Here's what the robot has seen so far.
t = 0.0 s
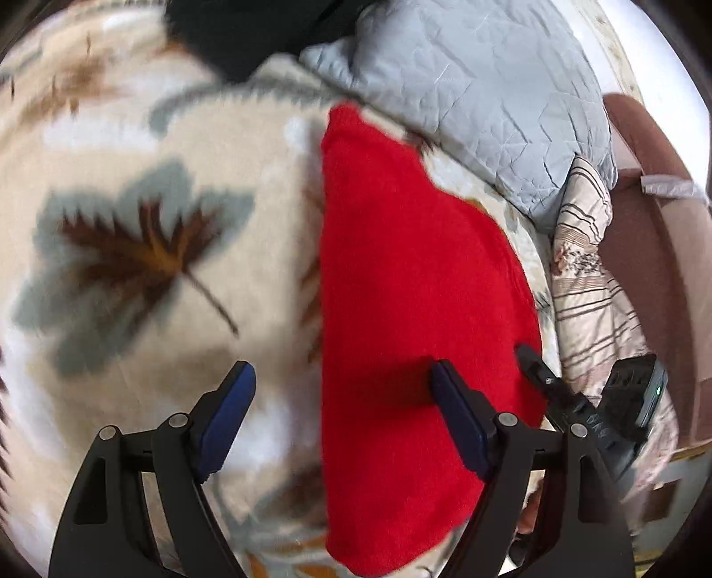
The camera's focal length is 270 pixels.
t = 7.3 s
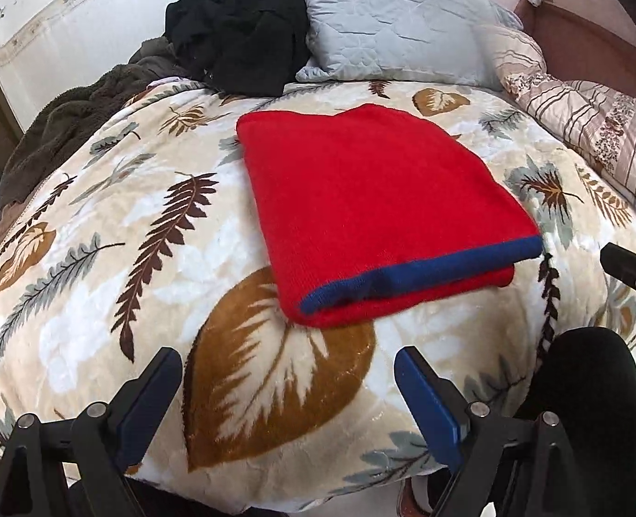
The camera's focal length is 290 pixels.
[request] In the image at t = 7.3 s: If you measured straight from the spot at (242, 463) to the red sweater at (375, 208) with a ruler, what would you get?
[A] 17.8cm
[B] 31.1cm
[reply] A
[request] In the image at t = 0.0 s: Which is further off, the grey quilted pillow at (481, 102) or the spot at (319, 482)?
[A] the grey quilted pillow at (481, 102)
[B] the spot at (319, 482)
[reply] A
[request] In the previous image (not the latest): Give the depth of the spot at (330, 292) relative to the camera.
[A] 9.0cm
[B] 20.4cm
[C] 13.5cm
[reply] C
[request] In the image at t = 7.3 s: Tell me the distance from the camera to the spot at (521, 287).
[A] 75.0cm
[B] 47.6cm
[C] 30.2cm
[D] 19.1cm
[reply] D
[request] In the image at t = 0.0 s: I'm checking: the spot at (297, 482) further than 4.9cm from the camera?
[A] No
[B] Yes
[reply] B
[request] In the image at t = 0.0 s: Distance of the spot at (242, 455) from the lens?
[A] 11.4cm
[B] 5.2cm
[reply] A
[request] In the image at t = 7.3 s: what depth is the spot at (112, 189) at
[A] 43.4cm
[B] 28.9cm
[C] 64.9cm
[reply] B
